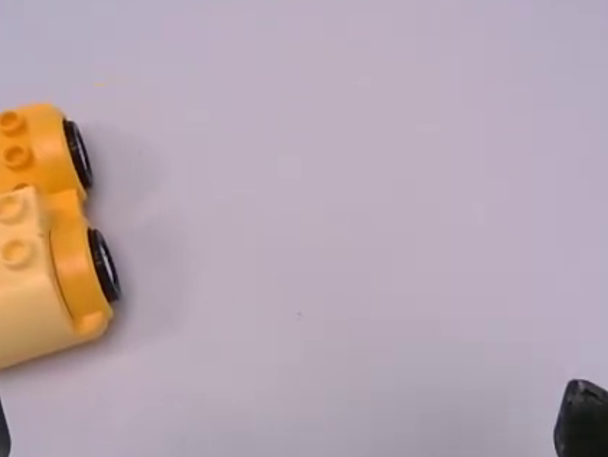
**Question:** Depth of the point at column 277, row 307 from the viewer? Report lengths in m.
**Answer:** 0.210 m

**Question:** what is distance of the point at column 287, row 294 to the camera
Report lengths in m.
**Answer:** 0.212 m

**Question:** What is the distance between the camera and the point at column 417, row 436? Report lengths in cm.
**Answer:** 19.6 cm

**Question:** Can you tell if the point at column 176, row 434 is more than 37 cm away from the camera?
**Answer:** No

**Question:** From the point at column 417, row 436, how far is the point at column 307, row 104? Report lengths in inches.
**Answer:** 5.5 in

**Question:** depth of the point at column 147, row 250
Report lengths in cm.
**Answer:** 21.5 cm

